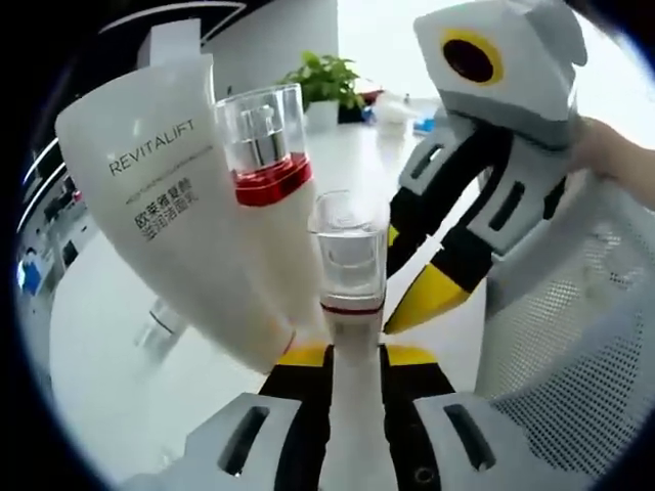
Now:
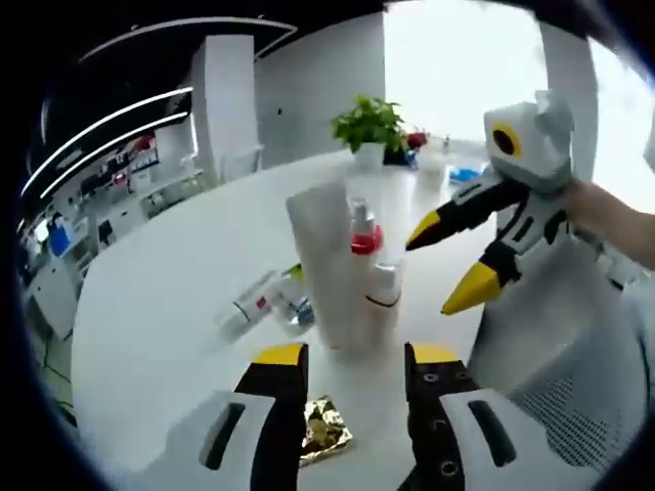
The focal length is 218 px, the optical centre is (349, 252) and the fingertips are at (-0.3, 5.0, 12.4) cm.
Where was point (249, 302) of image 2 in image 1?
[165, 309]
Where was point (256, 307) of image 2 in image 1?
[175, 314]
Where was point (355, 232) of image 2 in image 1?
[247, 168]
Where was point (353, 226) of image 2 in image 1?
[236, 151]
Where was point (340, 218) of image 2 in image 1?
[195, 126]
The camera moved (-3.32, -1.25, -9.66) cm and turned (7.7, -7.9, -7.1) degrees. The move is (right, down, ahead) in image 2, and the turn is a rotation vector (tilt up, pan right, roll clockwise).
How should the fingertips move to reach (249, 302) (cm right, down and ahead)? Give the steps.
In image 1: (165, 309)
Lens distortion: too large to triangulate
Depth by eye ≈ 26.3 cm
Right of the camera ≈ -13.3 cm
Down from the camera ≈ 6.8 cm
Offset = (right, down, depth) - fingertips = (-13.3, 6.8, 26.3) - (-0.3, 5.0, 12.4) = (-13.0, 1.8, 13.9) cm
Would the fingertips close on that exact spot? no
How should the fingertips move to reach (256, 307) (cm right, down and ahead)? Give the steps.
In image 1: (175, 314)
Lens distortion: too large to triangulate
Depth by eye ≈ 26.8 cm
Right of the camera ≈ -12.6 cm
Down from the camera ≈ 7.5 cm
Offset = (right, down, depth) - fingertips = (-12.6, 7.5, 26.8) - (-0.3, 5.0, 12.4) = (-12.3, 2.5, 14.4) cm
Would the fingertips close on that exact spot? no
